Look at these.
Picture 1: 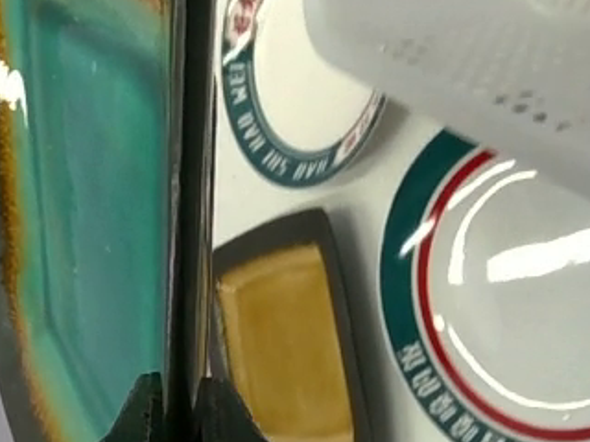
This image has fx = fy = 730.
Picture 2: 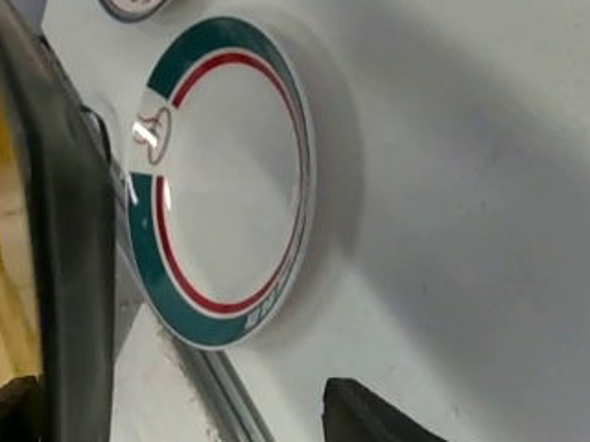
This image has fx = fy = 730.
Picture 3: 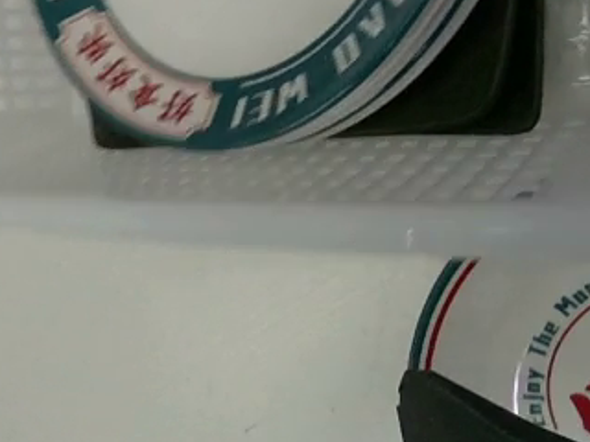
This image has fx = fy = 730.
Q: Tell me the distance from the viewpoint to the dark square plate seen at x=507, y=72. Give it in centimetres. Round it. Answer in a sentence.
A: The dark square plate seen at x=507, y=72 has a depth from the camera of 25 centimetres.
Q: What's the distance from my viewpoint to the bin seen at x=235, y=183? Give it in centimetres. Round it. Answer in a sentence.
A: The z-distance from the camera to the bin seen at x=235, y=183 is 26 centimetres.
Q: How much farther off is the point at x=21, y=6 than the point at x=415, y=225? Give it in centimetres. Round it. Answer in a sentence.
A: The extra depth of the point at x=21, y=6 over the point at x=415, y=225 is 17 centimetres.
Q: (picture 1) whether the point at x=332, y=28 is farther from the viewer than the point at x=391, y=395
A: No.
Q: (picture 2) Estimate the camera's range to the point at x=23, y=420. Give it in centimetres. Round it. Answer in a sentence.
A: The estimated depth of the point at x=23, y=420 from the camera is 12 centimetres.
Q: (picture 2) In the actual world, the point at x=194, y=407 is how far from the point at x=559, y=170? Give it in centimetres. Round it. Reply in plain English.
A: Straight-line distance, the point at x=194, y=407 to the point at x=559, y=170: 28 centimetres.
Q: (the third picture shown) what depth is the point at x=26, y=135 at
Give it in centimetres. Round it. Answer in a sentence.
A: In camera coordinates, the point at x=26, y=135 has a depth of 37 centimetres.
